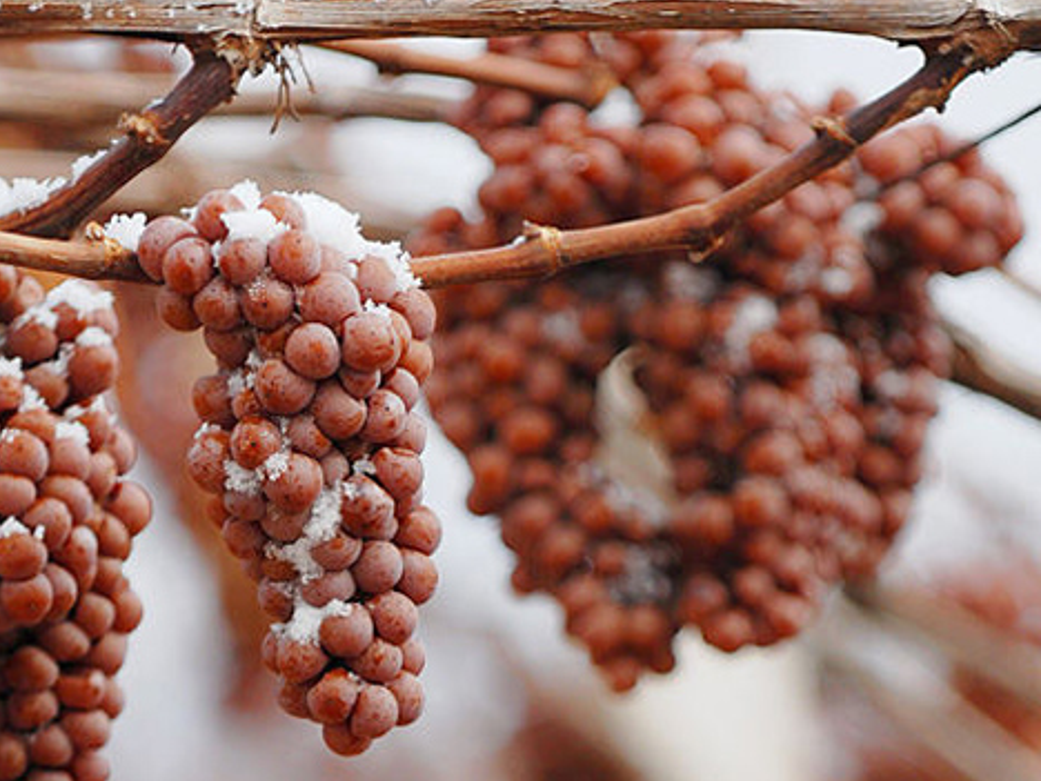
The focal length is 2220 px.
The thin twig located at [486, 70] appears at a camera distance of 56.3 cm.
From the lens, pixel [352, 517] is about 41.0 cm away.
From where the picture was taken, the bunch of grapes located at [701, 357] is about 56.2 cm away.
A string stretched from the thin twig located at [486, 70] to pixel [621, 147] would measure 4.0 cm.
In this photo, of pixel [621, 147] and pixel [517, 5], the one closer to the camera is pixel [517, 5].
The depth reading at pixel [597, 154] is 55.2 cm.
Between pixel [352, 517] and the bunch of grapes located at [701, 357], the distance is 17.8 cm.
